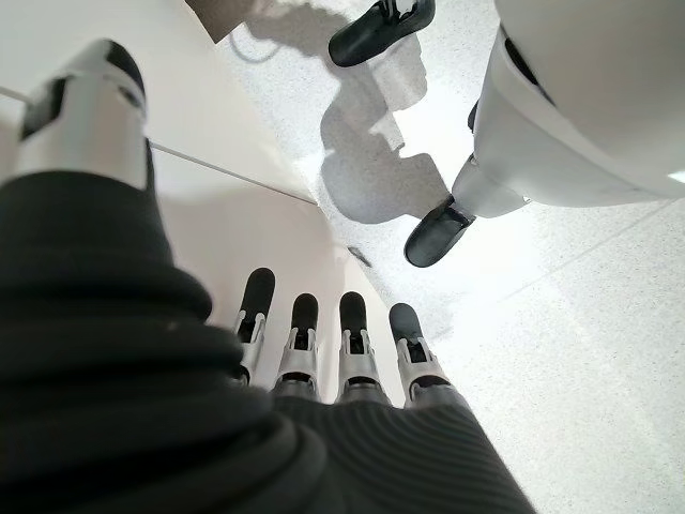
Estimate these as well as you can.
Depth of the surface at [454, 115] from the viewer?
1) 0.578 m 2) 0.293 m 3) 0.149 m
1)
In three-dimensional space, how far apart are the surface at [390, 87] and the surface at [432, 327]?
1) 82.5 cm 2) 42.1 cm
2)
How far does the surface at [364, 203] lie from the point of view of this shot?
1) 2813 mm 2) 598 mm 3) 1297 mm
2)
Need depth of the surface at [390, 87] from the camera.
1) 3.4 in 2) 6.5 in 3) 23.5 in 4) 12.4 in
3)
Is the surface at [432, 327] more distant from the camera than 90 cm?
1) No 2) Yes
1)
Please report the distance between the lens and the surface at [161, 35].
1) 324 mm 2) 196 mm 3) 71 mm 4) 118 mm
1)
